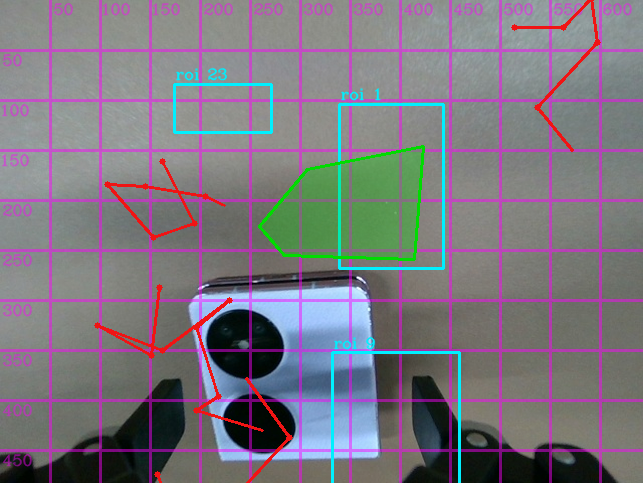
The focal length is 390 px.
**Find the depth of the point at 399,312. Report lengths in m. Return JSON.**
{"answer_m": 0.164}

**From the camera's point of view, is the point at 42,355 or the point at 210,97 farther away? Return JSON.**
{"answer": "point at 42,355"}

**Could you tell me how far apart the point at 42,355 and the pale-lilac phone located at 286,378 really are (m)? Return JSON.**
{"answer_m": 0.122}

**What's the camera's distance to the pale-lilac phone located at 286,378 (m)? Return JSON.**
{"answer_m": 0.156}

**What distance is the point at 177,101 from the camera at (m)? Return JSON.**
{"answer_m": 0.147}

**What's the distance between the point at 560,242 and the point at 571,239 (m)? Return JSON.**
{"answer_m": 0.004}

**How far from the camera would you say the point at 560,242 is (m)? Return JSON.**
{"answer_m": 0.150}

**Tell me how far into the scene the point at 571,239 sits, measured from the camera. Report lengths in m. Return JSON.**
{"answer_m": 0.150}

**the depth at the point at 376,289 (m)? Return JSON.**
{"answer_m": 0.162}

